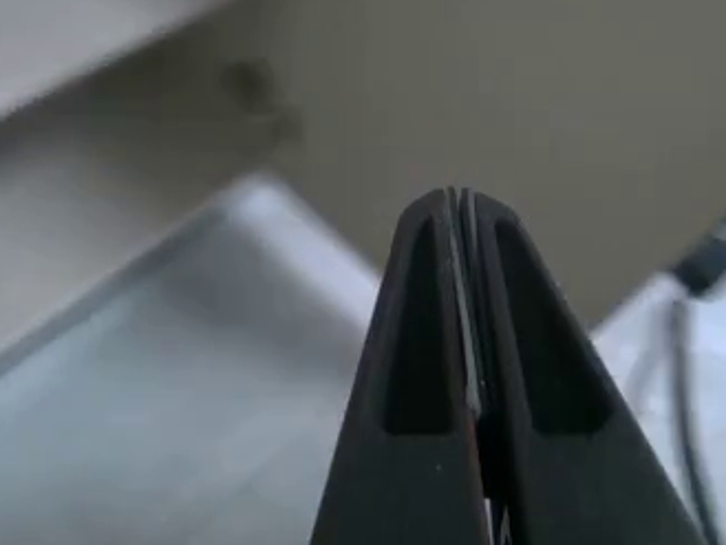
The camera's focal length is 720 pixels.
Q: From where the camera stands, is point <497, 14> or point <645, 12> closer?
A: Point <645, 12>
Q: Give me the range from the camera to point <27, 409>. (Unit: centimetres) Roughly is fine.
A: 79 centimetres
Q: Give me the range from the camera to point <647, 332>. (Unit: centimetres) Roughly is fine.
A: 100 centimetres
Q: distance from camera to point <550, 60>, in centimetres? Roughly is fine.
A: 47 centimetres
